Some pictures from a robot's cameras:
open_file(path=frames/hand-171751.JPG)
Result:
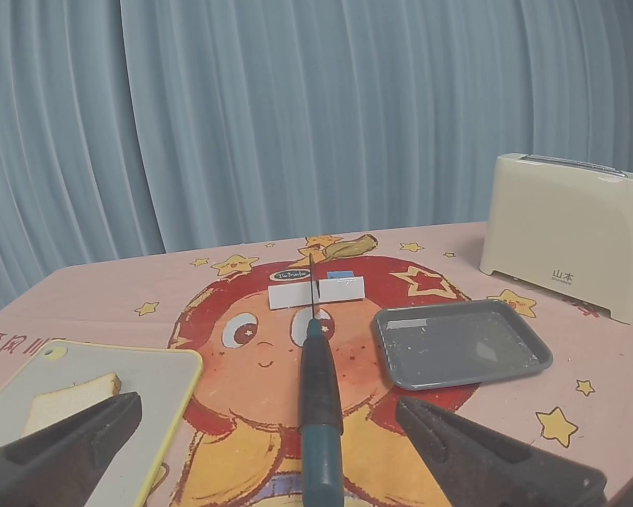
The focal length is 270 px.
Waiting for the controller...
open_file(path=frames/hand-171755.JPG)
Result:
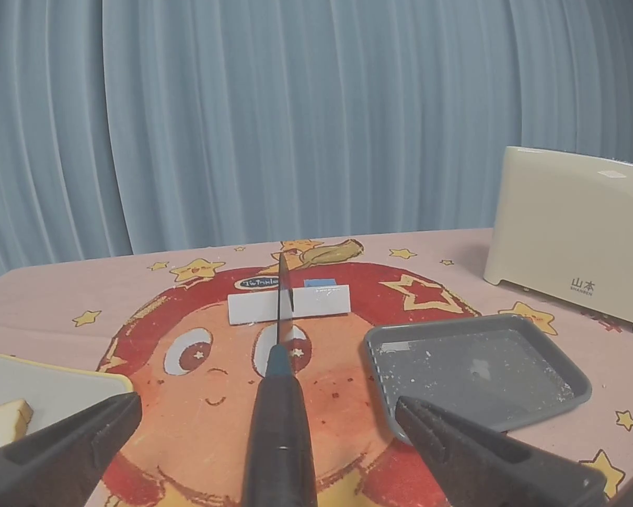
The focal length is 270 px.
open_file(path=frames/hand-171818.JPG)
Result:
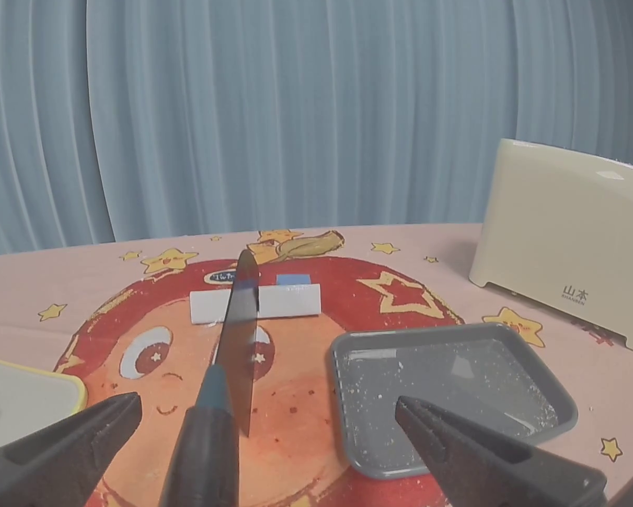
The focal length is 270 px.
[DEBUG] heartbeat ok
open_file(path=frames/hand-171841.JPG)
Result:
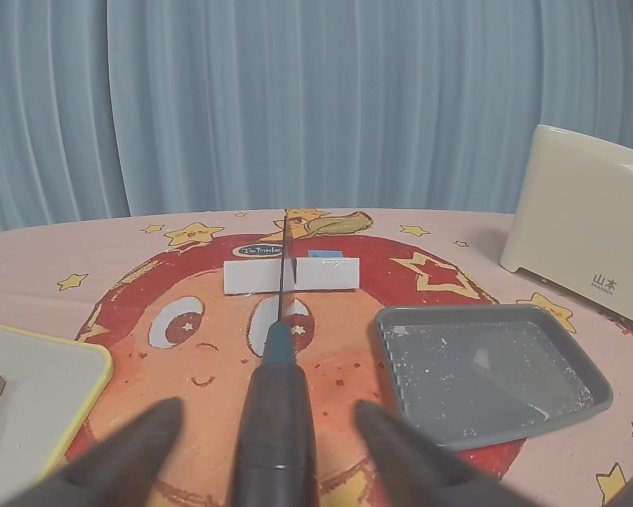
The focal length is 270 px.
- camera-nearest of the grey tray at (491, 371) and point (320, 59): The grey tray at (491, 371).
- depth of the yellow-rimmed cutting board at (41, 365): 0.120 m.
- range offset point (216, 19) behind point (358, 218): 0.252 m.
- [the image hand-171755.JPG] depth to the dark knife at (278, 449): 0.076 m.
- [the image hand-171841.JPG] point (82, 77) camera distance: 0.619 m.
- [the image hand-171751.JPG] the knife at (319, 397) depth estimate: 0.138 m.
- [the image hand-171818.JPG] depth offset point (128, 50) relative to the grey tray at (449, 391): 0.491 m.
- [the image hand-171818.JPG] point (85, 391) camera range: 0.135 m.
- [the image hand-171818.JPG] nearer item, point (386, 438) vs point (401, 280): Point (386, 438).
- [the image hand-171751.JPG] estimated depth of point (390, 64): 0.878 m.
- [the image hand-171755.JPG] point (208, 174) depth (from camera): 0.907 m.
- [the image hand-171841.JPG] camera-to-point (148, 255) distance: 0.285 m.
